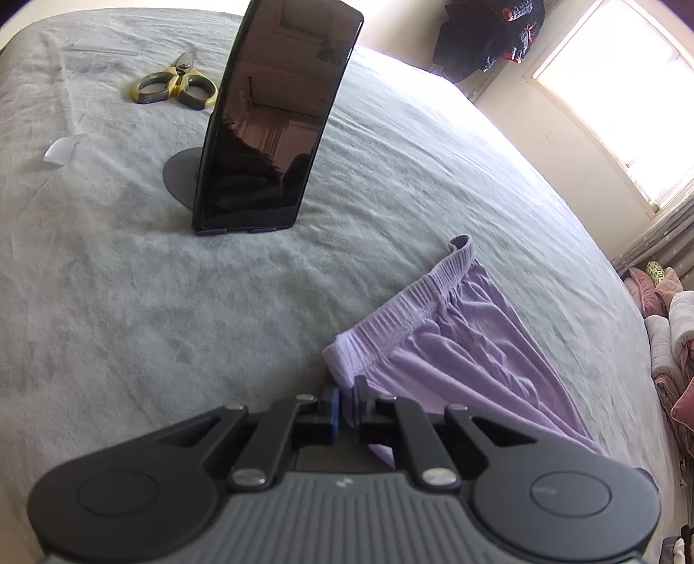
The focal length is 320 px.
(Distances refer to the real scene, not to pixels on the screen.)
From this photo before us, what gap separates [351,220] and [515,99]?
100.45 inches

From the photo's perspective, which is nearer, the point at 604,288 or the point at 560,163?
the point at 604,288

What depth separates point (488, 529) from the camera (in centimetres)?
4.3

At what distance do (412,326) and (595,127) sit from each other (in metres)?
2.67

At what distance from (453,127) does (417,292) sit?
0.71m

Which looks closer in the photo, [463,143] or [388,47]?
[463,143]

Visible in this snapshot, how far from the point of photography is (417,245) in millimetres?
278

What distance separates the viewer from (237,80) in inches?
5.34

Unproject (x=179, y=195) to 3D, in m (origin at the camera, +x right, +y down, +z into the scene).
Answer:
(-0.110, -0.074, 0.189)

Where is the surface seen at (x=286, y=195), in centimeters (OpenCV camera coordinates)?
(-3.9, -7.5, 20.8)

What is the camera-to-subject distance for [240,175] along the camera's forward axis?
6.94 inches

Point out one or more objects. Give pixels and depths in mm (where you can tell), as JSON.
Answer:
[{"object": "round-based stand", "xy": [181, 173], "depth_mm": 201}, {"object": "small white paper scrap", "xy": [63, 149]}, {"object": "dark phone", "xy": [277, 116], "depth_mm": 166}]

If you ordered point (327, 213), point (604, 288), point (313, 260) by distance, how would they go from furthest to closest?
point (604, 288) → point (327, 213) → point (313, 260)

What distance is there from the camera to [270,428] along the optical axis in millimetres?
80

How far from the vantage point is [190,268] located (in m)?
0.16

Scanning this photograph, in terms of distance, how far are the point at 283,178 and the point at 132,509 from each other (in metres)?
0.20

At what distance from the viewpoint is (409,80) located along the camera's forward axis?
84.6cm

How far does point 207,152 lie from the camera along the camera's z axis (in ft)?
0.51
